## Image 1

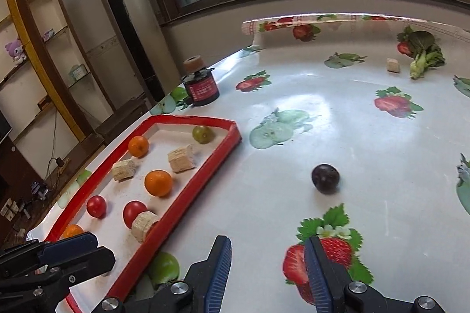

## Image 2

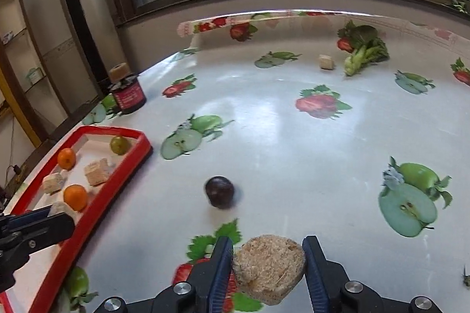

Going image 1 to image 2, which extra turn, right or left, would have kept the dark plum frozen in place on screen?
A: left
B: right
A
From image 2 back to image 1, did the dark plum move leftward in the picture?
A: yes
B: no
B
